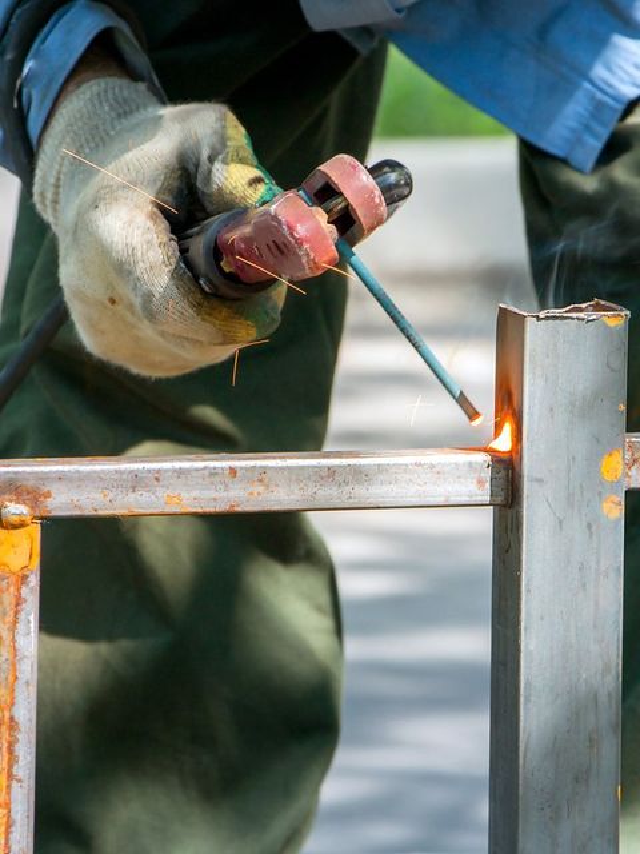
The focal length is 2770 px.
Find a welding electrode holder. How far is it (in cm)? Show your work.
Pixel: (331, 206)
Edge pixels: (190, 270), (411, 176)
Apparent size = sqrt((411 - 190)^2 + (270 - 176)^2) = 240 px
True size ≈ 10.9 cm
Distance from the camera = focal length * true size / apparent size = 2770 * 10.9 / 240 = 125.8 cm
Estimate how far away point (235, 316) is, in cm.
130.3
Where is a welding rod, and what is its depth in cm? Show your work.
Pixel: (407, 330)
Edge pixels: (338, 240), (479, 423)
Apparent size = sqrt((479 - 338)^2 + (423 - 240)^2) = 231 px
True size ≈ 10.0 cm
Distance from the camera = focal length * true size / apparent size = 2770 * 10.0 / 231 = 119.9 cm
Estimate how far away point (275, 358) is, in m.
1.606
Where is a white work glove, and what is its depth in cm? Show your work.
Pixel: (138, 232)
Edge pixels: (114, 78), (180, 371)
Apparent size = sqrt((180 - 114)^2 + (371 - 78)^2) = 300 px
True size ≈ 14.5 cm
Distance from the camera = focal length * true size / apparent size = 2770 * 14.5 / 300 = 133.9 cm
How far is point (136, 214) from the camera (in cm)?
131.0
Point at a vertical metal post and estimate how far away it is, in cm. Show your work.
Pixel: (558, 582)
Edge pixels: (554, 850), (566, 310)
Apparent size = sqrt((566 - 554)^2 + (850 - 310)^2) = 540 px
True size ≈ 21.9 cm
Distance from the camera = focal length * true size / apparent size = 2770 * 21.9 / 540 = 112.3 cm
